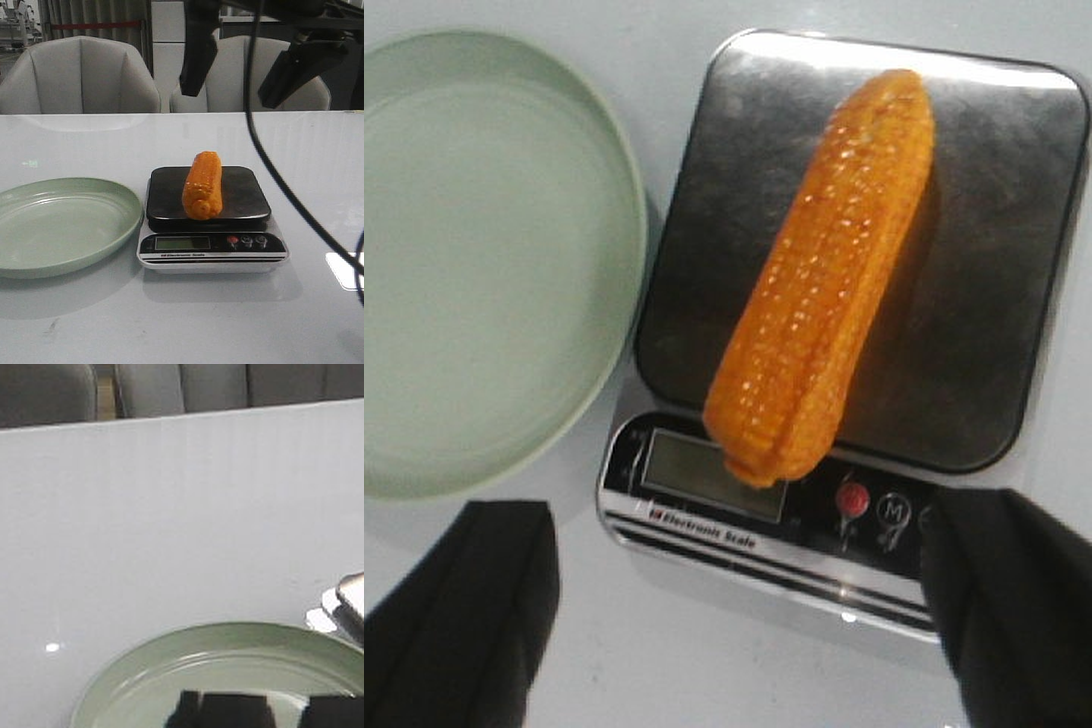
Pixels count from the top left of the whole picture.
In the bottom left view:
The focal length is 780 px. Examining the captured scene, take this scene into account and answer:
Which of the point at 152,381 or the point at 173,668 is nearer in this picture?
the point at 173,668

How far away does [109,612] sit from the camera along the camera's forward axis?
1.898 feet

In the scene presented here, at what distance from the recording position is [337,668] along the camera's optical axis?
1.608 ft

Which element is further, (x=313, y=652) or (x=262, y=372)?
(x=262, y=372)

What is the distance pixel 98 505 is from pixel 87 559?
0.10 metres

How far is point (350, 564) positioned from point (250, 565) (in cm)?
8.5

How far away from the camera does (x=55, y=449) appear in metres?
0.85

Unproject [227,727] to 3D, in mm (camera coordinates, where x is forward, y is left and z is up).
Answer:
(102, -6, -24)

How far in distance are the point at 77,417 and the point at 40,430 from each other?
0.20m

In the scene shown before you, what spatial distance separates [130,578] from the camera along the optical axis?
2.037 feet

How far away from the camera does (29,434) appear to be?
2.888 ft

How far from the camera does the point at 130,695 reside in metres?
0.47

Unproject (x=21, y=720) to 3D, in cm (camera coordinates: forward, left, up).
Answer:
(47.7, 9.3, -10.3)

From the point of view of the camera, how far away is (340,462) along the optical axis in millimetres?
832

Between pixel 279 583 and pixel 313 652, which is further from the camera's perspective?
pixel 279 583

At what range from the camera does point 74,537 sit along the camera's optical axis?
2.233ft

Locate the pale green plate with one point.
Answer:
(162, 710)

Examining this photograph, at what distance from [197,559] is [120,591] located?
77 mm
